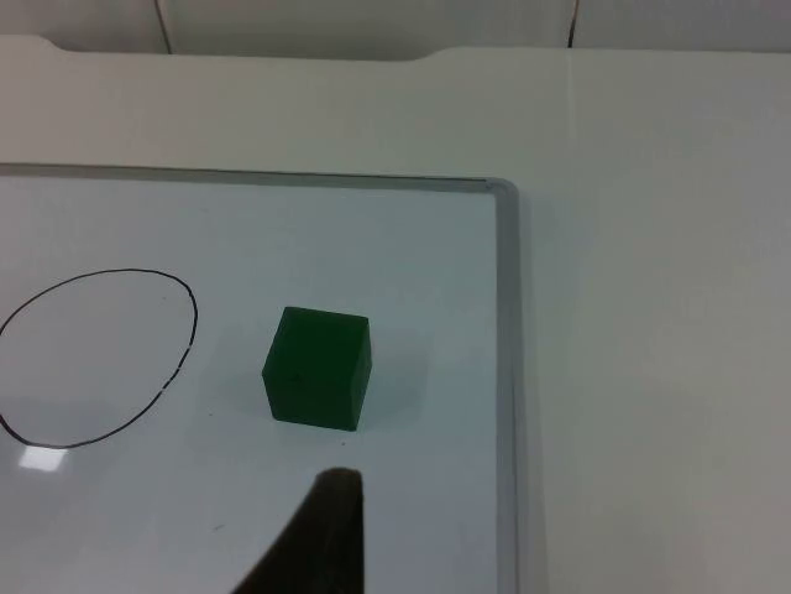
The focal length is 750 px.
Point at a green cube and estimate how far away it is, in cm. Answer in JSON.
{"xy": [318, 366], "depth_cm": 39.9}
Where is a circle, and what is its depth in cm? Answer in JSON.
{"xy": [98, 357], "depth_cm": 47.4}
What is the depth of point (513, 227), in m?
0.542
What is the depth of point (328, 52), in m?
0.754
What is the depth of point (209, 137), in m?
0.631
